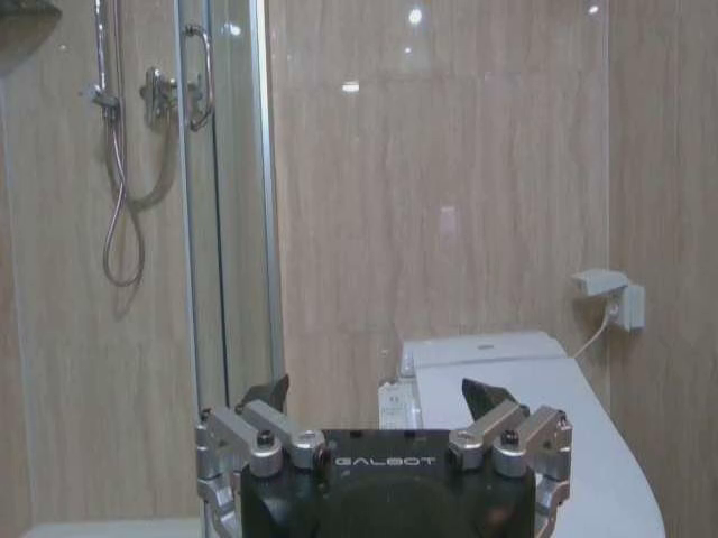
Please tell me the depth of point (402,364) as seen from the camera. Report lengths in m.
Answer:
0.914m
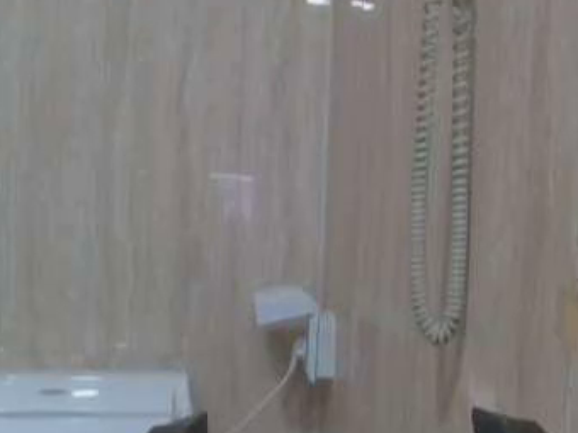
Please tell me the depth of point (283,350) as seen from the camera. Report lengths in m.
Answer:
1.090m
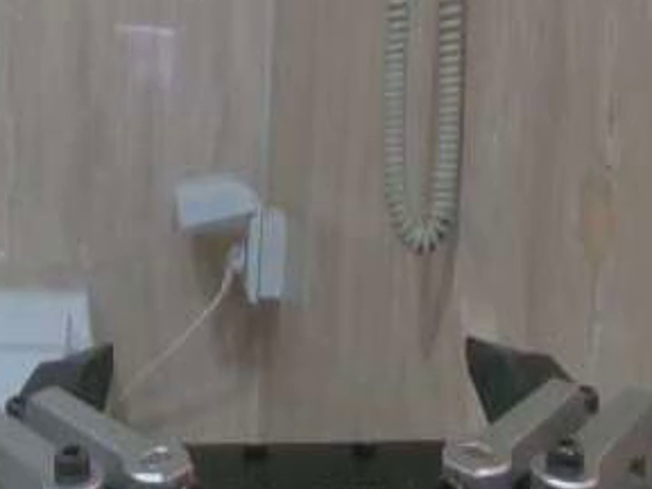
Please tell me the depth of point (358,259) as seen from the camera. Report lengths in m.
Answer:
0.684m
